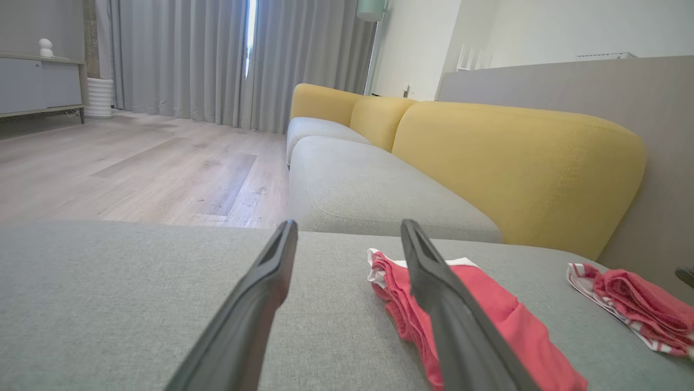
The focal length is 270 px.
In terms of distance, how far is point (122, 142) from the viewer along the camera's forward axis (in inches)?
73.77

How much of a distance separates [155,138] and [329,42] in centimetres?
224.4

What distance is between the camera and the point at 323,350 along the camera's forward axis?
217 mm

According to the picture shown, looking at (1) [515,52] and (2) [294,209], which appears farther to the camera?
(1) [515,52]

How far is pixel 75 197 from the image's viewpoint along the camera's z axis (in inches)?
41.98

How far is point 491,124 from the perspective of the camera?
90.9 centimetres

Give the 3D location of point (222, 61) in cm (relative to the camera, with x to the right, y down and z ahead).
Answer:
(-144.8, -169.8, 304.1)

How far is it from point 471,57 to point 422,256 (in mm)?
2038

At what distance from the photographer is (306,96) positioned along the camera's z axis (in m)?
2.63

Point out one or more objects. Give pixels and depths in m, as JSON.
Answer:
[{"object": "mustard-yellow backrest", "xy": [514, 163], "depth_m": 0.780}]

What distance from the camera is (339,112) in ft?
8.77

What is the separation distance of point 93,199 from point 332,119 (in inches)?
80.56

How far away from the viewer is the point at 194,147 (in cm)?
209.9

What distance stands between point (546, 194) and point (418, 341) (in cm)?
67.3

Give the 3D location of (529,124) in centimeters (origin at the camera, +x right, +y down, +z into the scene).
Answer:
(54.2, -24.6, 77.4)

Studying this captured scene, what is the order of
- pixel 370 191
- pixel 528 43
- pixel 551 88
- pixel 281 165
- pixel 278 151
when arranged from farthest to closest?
pixel 278 151 > pixel 281 165 > pixel 528 43 > pixel 551 88 > pixel 370 191

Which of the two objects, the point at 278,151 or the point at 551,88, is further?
the point at 278,151

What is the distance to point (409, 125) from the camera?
1.50 metres
